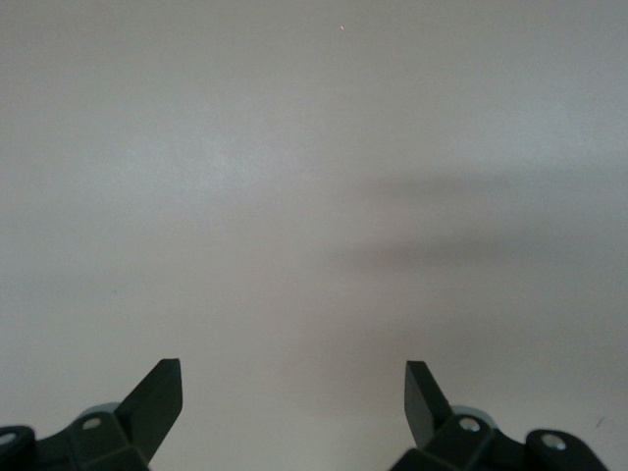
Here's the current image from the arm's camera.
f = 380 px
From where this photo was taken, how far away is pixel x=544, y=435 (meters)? 0.093 m
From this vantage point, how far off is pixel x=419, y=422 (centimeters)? 12.0 cm
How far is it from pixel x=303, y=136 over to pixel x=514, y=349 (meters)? 0.424 m
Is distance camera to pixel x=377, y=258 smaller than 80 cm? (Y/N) Y
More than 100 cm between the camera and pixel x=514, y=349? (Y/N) N
